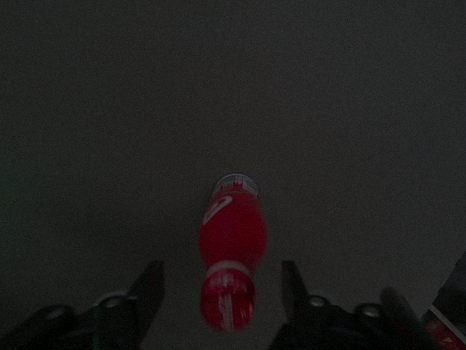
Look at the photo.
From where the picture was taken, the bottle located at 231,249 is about 16.0 cm away.
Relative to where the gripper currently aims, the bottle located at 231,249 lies 0.7 cm right and 1.0 cm up.
